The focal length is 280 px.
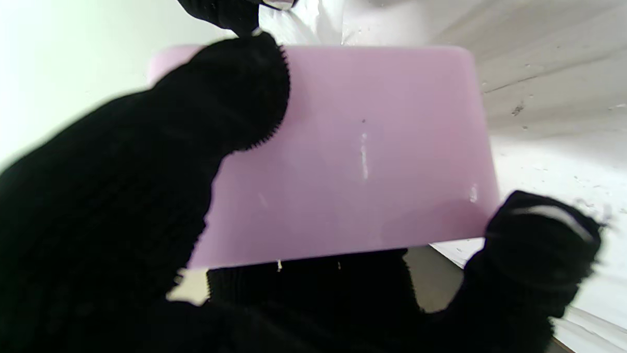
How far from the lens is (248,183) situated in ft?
0.31

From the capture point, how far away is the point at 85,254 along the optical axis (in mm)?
46

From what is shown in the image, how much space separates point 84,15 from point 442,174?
671 mm

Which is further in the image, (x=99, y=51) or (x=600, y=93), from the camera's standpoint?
(x=99, y=51)

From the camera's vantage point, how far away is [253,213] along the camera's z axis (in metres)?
0.10

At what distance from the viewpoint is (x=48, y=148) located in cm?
4.9

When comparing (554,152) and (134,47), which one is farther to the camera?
(134,47)

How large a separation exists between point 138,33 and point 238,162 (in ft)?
2.04

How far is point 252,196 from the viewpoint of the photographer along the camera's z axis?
9.5cm

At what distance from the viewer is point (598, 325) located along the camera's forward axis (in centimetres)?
23.4

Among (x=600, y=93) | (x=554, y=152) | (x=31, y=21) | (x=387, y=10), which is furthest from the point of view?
(x=31, y=21)

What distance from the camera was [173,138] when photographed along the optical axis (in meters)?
0.06

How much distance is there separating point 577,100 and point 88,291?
212 mm

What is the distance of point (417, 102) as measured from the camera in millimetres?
102

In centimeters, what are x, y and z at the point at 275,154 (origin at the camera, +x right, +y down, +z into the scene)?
(-1.3, -0.7, 9.5)

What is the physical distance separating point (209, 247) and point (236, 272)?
0.01m

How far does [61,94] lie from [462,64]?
0.70 meters

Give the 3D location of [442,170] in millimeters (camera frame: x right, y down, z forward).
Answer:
(46, -2, 101)

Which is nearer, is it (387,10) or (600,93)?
(600,93)

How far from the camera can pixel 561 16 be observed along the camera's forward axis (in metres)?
0.13

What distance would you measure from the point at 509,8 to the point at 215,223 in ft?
0.58

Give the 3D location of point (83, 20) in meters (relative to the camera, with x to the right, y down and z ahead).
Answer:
(-0.412, -0.278, 0.507)

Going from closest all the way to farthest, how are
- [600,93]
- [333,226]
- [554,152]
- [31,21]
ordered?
[333,226], [600,93], [554,152], [31,21]
